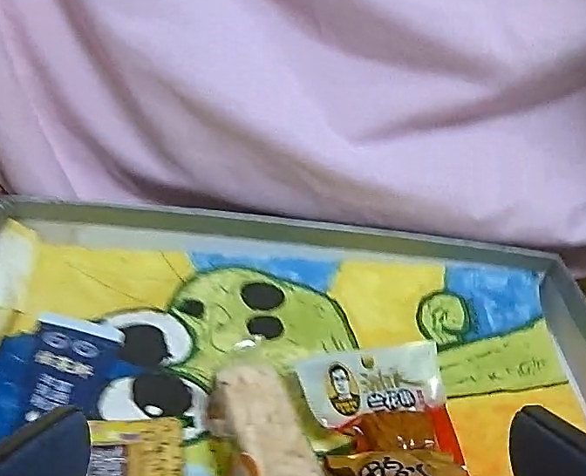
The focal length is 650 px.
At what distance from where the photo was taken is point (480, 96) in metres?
0.388

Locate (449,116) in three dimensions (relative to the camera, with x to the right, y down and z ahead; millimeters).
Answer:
(97, -76, 392)

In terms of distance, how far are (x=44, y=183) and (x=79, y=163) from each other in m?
0.025

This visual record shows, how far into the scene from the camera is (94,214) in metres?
0.362

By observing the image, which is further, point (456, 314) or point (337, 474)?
point (456, 314)

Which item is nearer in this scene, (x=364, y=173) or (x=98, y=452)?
(x=98, y=452)

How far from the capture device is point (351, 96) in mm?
380

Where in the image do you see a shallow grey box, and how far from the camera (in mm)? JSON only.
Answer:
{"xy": [580, 299], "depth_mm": 365}

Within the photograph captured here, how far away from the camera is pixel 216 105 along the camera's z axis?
355 millimetres

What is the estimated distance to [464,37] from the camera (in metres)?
0.373

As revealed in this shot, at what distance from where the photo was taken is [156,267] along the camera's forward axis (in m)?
0.367

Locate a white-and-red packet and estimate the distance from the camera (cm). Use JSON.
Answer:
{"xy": [370, 382], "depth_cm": 30.8}

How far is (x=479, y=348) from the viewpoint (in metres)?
0.362

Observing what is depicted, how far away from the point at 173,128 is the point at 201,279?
0.087 metres

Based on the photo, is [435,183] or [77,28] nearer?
[77,28]

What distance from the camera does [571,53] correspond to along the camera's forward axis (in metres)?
0.388

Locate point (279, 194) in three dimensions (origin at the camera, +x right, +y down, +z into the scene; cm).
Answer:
(-0.8, -2.5, 37.9)

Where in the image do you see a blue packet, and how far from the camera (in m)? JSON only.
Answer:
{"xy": [56, 368], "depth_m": 0.291}

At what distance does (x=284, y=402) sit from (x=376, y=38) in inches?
8.72
